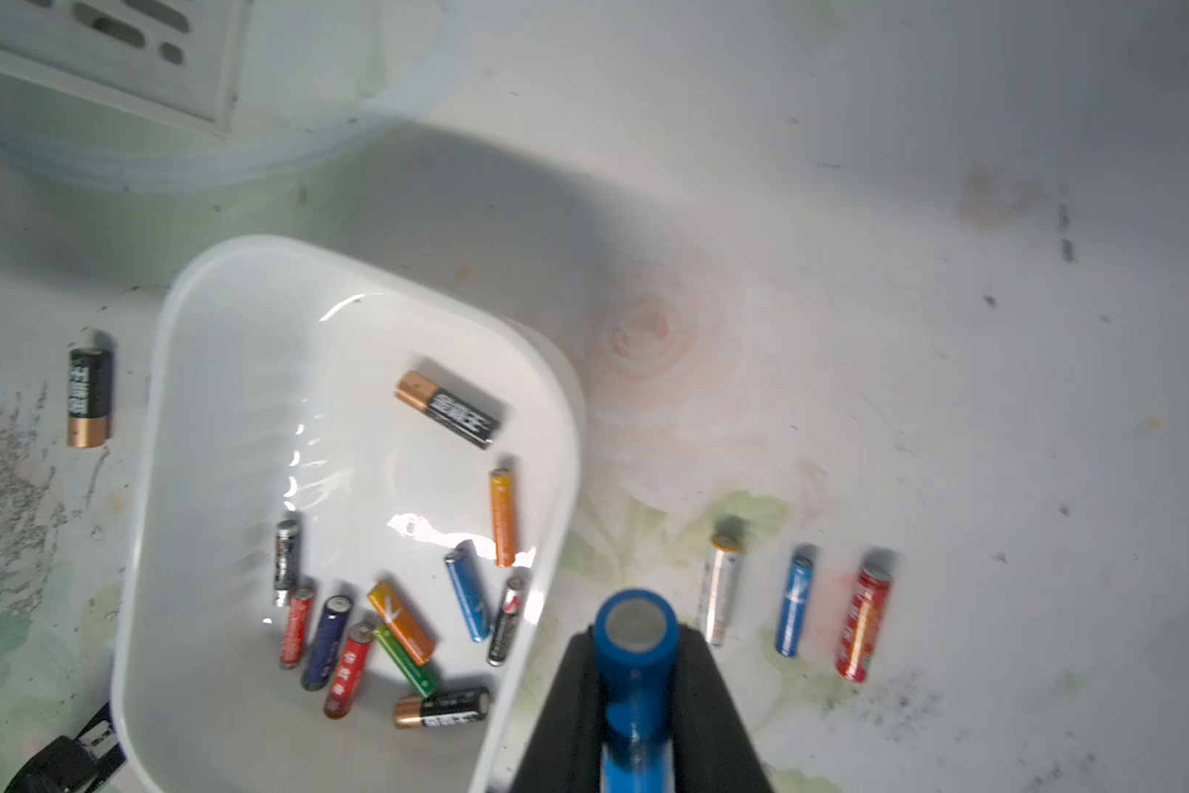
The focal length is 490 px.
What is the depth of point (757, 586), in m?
0.237
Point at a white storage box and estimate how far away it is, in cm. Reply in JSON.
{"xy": [293, 333], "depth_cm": 23.3}
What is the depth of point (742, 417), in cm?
22.7
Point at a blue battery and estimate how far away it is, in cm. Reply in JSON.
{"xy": [801, 568], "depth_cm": 22.6}
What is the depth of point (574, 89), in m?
0.217
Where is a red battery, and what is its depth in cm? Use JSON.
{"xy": [874, 581], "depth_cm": 22.0}
